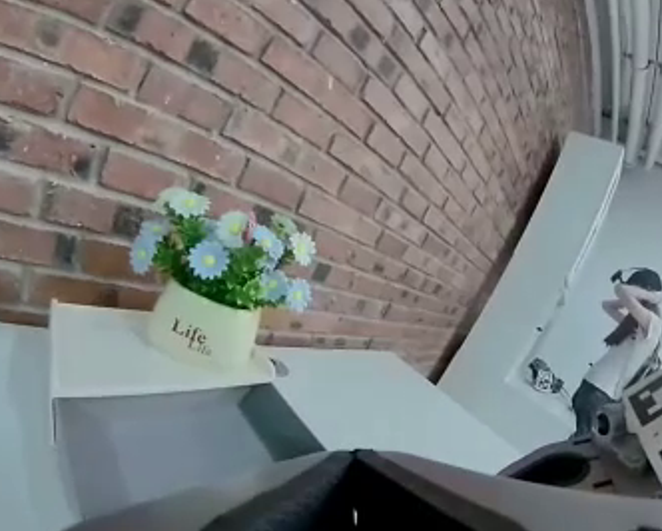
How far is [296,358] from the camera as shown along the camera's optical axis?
585 millimetres

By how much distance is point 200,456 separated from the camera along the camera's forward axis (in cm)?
26.3

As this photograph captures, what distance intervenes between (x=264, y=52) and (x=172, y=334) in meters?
0.39

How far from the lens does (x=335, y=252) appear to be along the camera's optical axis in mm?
630

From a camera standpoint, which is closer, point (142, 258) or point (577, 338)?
point (142, 258)

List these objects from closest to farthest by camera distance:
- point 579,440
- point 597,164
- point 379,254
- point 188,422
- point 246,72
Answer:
point 579,440 < point 188,422 < point 246,72 < point 379,254 < point 597,164

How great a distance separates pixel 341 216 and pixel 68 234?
0.46 metres

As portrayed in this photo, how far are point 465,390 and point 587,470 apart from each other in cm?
118.1

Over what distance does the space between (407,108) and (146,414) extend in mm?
678

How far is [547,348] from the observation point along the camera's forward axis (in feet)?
4.91

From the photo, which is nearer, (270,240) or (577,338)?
(270,240)

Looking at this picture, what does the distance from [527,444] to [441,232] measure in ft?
3.17

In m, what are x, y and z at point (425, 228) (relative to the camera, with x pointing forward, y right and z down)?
(0.798, 0.258, -0.104)

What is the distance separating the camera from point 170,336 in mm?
296

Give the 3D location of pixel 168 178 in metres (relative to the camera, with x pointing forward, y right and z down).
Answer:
(0.378, -0.219, -0.121)

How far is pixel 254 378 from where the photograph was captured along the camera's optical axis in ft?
1.11

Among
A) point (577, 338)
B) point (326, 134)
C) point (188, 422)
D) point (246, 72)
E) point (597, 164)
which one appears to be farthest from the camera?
point (577, 338)

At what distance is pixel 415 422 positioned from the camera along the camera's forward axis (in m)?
0.53

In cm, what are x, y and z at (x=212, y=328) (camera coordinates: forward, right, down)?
(30.1, -12.6, 6.5)

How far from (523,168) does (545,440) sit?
111.1 centimetres

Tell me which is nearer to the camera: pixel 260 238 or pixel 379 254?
pixel 260 238

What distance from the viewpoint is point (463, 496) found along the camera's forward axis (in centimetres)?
6.2

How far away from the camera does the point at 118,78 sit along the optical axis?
0.29 metres
